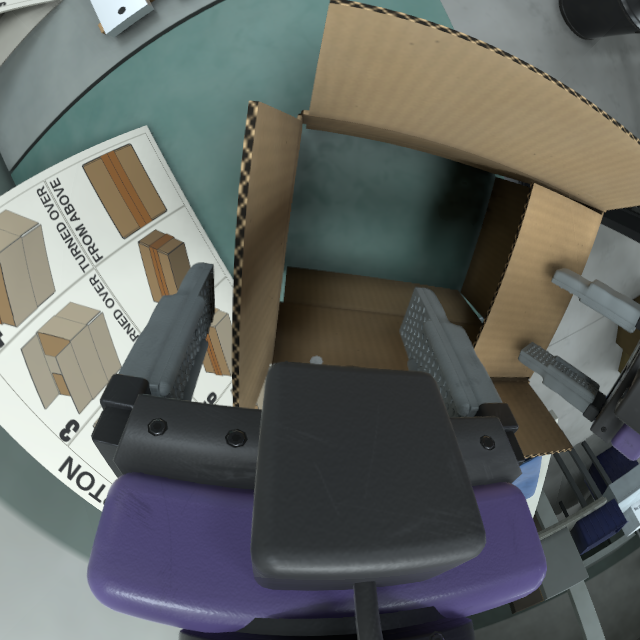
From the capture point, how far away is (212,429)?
0.217 ft

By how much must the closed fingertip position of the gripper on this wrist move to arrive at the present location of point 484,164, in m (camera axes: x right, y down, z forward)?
(0.139, -0.118, 0.071)

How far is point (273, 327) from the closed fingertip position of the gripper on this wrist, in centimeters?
6.7

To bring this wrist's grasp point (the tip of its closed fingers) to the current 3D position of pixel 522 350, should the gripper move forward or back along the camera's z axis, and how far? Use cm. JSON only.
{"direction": "forward", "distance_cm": 7.5}

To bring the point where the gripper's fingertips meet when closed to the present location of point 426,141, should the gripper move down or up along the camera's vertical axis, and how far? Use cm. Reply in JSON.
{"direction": "up", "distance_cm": 9.9}

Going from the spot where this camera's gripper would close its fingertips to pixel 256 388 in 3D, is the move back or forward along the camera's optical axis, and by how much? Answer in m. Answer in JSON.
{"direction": "forward", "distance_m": 0.035}

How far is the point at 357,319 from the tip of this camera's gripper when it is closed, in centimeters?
16.8

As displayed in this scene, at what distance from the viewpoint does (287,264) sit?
40.0cm

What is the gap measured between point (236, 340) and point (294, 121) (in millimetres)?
110

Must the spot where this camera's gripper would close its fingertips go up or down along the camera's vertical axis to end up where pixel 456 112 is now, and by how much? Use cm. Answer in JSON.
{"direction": "up", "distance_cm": 9.0}

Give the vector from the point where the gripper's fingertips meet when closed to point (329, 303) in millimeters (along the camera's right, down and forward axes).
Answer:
(13, -7, 183)

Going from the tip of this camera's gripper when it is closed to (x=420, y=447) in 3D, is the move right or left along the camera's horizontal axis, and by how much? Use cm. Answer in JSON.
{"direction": "right", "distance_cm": 1.8}

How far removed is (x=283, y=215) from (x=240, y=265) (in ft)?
0.226

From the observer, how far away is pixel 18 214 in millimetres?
190

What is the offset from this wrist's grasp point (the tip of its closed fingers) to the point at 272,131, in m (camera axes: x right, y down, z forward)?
(-0.015, -0.062, -0.047)

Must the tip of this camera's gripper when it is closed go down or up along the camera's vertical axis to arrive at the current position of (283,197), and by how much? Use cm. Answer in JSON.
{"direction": "up", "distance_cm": 5.3}

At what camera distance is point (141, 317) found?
0.297m

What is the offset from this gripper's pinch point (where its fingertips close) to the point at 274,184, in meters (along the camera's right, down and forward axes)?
(-0.017, -0.049, -0.022)

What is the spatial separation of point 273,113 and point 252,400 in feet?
0.488

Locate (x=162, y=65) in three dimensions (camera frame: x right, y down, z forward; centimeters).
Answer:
(-17.6, -28.4, 26.3)
